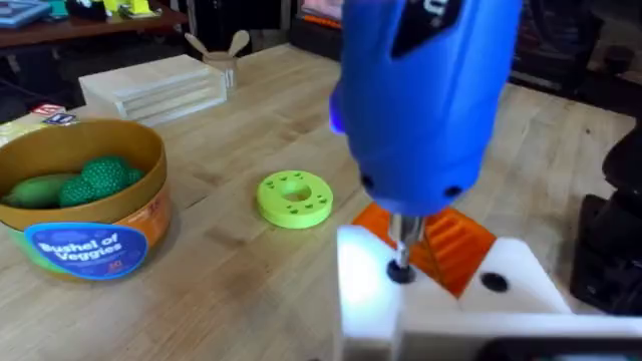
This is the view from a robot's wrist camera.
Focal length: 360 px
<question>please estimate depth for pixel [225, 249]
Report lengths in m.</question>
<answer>Roughly 0.369 metres from the viewpoint.</answer>
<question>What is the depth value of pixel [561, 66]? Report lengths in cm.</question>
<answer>Estimated at 151.6 centimetres.</answer>
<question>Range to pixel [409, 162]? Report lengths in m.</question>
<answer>That's 0.125 metres.</answer>
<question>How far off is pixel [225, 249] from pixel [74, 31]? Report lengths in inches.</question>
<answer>Straight line: 44.3 inches.</answer>
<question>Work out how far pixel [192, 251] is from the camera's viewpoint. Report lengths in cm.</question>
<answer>36.4 centimetres from the camera.</answer>
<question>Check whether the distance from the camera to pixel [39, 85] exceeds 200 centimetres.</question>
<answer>no</answer>
